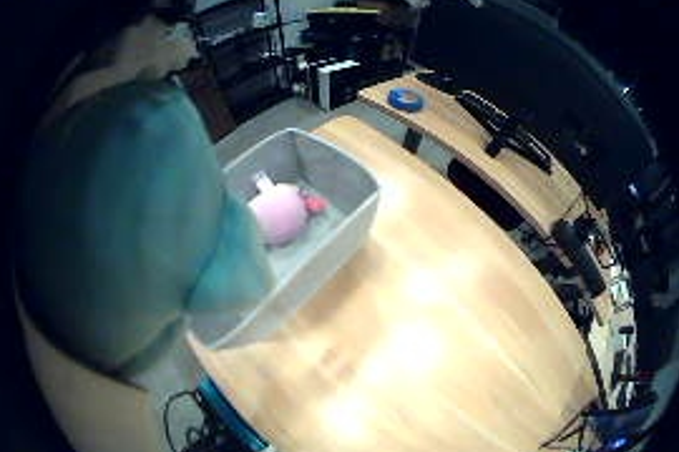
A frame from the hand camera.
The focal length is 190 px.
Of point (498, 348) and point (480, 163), point (498, 348) is lower.
